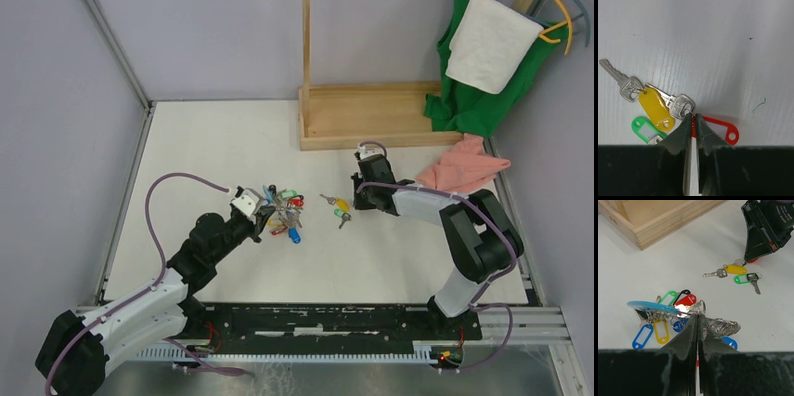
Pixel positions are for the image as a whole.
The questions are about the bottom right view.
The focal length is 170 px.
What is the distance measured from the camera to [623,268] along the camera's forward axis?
1.259ft

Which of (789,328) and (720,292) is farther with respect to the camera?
(720,292)

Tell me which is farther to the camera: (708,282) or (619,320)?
(708,282)

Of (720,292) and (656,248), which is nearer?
(720,292)

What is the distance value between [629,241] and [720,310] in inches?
11.54

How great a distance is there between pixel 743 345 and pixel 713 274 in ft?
0.526

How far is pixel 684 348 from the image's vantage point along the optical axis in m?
0.078

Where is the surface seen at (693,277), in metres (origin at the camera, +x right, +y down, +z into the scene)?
(-0.004, -0.043, 0.363)

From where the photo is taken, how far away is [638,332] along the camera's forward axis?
303 mm

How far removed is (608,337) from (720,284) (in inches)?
9.25

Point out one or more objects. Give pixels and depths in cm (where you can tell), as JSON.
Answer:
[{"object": "keys", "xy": [736, 269], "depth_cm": 36.6}, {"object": "keyring", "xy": [652, 306]}]

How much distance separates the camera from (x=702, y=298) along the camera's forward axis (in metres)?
0.336

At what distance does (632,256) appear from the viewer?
403mm

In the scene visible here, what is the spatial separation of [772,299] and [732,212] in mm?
296

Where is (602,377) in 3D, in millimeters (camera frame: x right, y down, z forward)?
(-17, 14, 31)

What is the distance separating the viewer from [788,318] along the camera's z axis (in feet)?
1.004

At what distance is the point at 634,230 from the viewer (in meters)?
0.371

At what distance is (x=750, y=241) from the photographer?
33.2 centimetres
